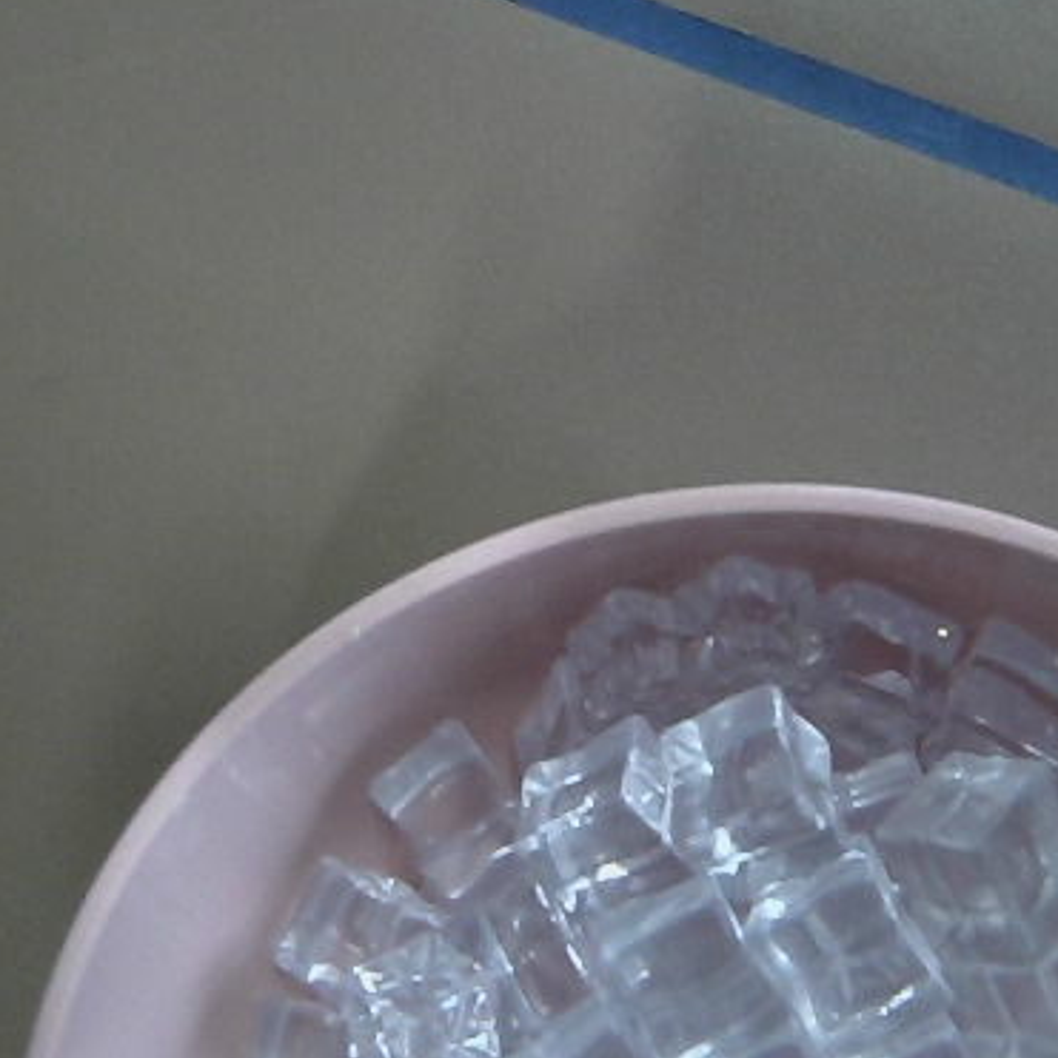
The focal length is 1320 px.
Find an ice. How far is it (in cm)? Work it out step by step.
Position in the image: (446, 802)
Endpoints: (409, 750), (483, 862)
Span in the image = sqrt((483 - 409)^2 + (862 - 750)^2) = 134 px
Physical span: about 2.4 cm
Distance = focal length * physical span / span in the image = 1320 * 2.4 / 134 = 23.6 cm
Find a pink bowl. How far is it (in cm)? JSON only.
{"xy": [161, 971], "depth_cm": 19.7}
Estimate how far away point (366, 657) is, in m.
0.182
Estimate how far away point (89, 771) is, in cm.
27.3
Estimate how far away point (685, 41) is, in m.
0.262
